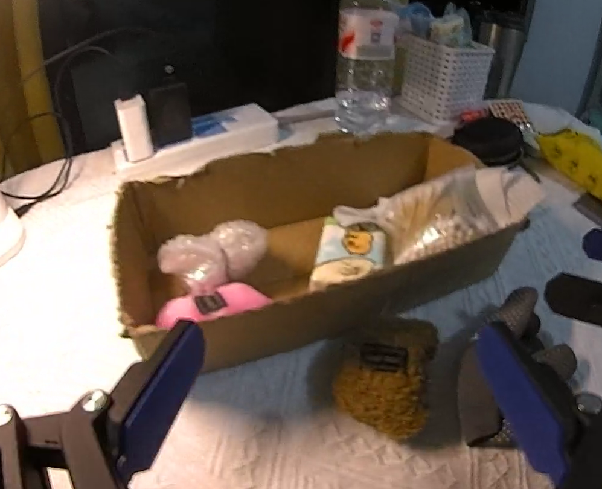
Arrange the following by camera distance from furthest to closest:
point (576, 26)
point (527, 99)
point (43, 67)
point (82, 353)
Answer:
1. point (527, 99)
2. point (576, 26)
3. point (43, 67)
4. point (82, 353)

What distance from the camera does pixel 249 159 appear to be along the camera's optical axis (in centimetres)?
26.1

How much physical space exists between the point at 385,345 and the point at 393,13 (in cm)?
33.2

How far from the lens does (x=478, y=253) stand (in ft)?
0.71

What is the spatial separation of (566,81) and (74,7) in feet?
7.26

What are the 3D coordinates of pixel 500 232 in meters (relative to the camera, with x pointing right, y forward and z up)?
(0.125, 0.209, 0.007)

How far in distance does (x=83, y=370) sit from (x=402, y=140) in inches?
11.91

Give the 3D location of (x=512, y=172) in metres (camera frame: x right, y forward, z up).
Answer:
(0.149, 0.228, 0.050)

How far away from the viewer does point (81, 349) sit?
0.21m

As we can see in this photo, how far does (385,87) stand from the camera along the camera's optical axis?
387mm

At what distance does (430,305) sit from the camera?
24.9 centimetres

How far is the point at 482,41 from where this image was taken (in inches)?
17.95

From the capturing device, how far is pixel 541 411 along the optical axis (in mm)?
66

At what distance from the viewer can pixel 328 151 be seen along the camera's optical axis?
0.917 ft

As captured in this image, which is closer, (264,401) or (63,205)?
(264,401)

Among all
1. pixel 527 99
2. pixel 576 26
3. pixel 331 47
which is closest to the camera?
pixel 331 47

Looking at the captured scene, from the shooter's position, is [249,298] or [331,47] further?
[331,47]

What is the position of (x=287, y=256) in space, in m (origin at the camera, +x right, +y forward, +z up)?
(-0.011, 0.282, -0.009)

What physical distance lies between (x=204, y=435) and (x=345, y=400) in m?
0.08

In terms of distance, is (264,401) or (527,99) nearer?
(264,401)

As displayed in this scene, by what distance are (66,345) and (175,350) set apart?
18.0 cm

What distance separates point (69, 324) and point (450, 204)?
0.928 ft

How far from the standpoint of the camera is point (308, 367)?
216 mm
